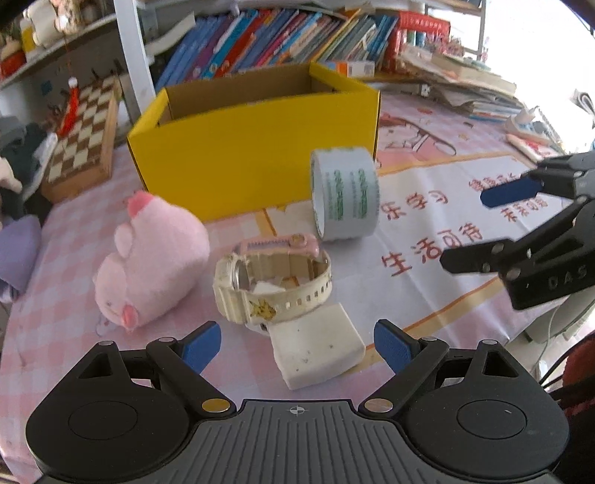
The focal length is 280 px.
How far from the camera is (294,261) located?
0.223 metres

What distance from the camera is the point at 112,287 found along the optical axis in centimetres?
16.6

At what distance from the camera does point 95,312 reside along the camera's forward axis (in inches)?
8.39

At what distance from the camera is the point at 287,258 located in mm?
224

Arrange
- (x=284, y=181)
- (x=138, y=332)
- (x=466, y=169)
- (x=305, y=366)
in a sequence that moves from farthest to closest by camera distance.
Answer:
(x=466, y=169), (x=284, y=181), (x=138, y=332), (x=305, y=366)

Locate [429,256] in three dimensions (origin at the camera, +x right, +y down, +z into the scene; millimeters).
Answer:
(123, 0, 241)

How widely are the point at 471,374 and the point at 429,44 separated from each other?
91.5cm

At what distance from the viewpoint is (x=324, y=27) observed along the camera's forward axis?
0.506m

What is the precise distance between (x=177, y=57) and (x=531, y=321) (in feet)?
2.482

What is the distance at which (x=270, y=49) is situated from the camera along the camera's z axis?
0.513 metres

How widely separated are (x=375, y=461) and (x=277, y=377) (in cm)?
14.5

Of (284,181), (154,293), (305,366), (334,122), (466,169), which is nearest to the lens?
(305,366)

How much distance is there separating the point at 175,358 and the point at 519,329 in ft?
0.852

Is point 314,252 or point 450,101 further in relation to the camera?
point 450,101

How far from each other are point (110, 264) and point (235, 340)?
0.109 m

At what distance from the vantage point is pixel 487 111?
0.487m

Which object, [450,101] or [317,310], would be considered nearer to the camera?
[317,310]

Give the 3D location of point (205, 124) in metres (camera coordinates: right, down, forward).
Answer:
(-0.078, -0.111, 0.205)

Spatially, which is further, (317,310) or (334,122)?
(334,122)

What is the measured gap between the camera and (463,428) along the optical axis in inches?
1.79

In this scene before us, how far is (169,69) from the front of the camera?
47.3cm

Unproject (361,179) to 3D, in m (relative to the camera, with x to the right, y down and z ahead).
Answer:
(0.048, -0.058, 0.201)

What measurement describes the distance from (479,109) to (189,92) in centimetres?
61.7
